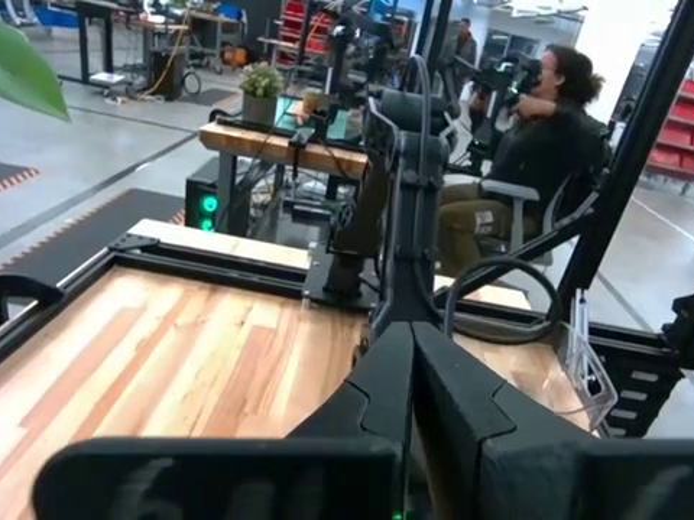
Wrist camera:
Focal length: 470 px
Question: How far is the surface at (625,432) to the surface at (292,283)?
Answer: About 65.5 centimetres

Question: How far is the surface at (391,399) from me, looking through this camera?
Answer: About 6.8 centimetres

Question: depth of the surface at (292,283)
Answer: About 78.9 centimetres

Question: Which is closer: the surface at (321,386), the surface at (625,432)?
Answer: The surface at (321,386)

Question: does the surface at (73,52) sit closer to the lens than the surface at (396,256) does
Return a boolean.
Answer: False

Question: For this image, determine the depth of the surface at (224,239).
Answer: About 91.0 centimetres

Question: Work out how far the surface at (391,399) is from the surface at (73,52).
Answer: About 691.8 centimetres

